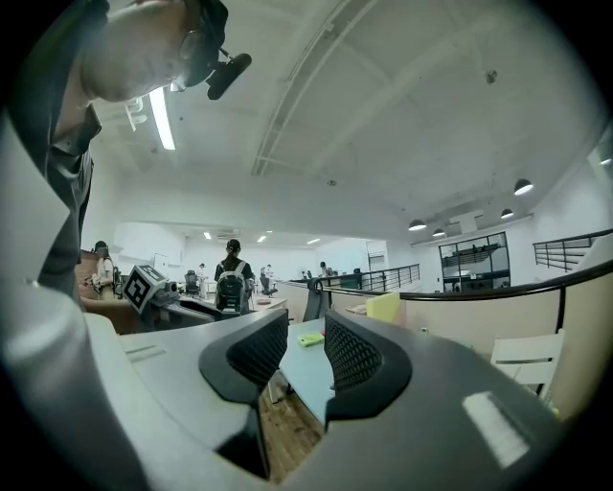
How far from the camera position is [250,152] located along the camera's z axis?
7.706 ft

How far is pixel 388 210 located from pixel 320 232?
3.264m

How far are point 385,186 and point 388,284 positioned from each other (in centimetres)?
375.5

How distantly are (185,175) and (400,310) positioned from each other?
403.1 centimetres

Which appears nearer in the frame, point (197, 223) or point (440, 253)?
point (197, 223)

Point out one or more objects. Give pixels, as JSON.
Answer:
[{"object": "table", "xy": [305, 375]}]

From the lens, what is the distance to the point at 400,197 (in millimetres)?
4201

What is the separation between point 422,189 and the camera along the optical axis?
3.697 metres

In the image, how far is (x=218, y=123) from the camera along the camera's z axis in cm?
174.1

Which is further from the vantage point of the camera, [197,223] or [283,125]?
[197,223]

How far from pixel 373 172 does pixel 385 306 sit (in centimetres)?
350.3

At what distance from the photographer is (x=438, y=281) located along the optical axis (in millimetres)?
5598

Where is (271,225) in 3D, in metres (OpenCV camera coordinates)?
(-0.791, -0.291, 3.064)

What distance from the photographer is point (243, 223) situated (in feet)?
9.185

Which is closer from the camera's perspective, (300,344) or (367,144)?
(300,344)

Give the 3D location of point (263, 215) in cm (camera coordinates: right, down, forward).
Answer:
(-95.7, -52.0, 302.7)

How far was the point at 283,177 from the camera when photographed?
3.385 meters

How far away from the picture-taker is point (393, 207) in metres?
4.875
